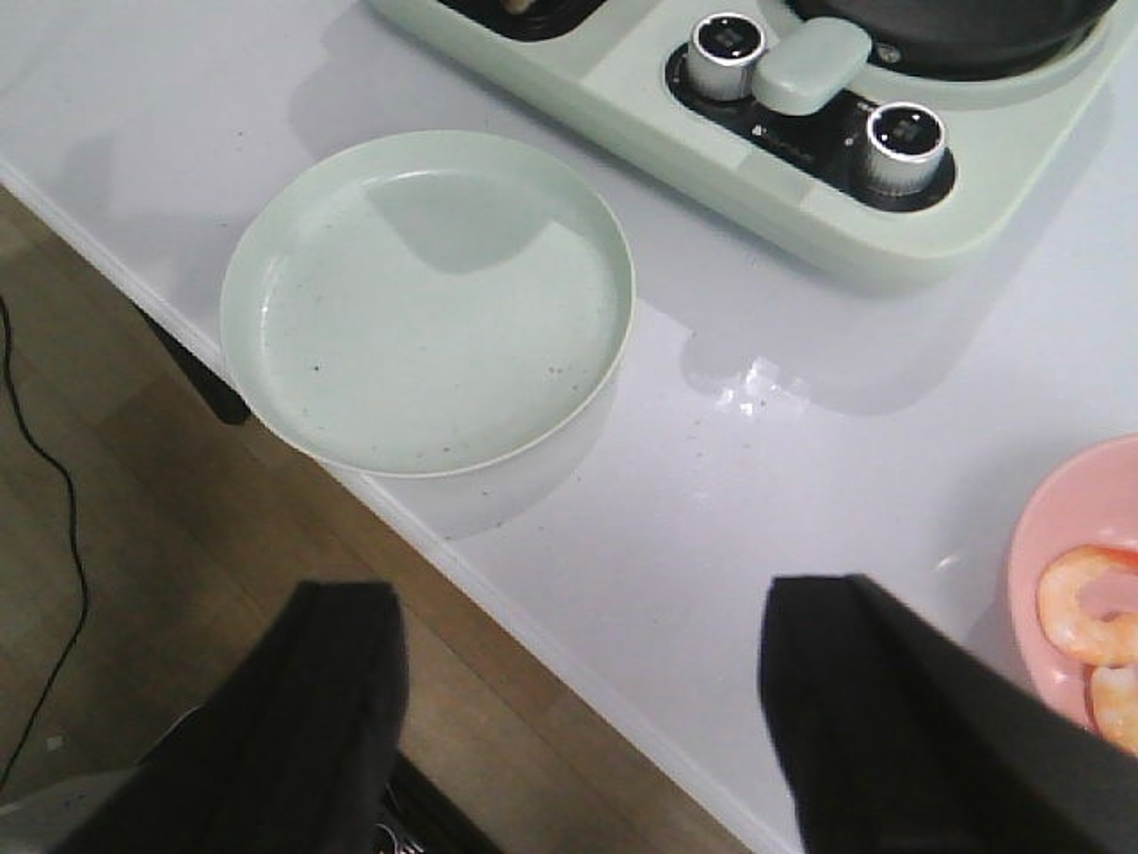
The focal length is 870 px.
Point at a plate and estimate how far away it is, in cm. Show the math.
Location: (429, 298)
Endpoints: (221, 322), (633, 285)
Size in pixels = √((633 − 221)² + (322 − 285)²) = 414 px
True size ≈ 18.5 cm
Depth = focal length × true size / size in pixels = 870 × 18.5 / 414 = 38.9 cm
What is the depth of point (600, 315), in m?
0.40
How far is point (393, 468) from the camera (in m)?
0.37
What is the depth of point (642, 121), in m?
0.38
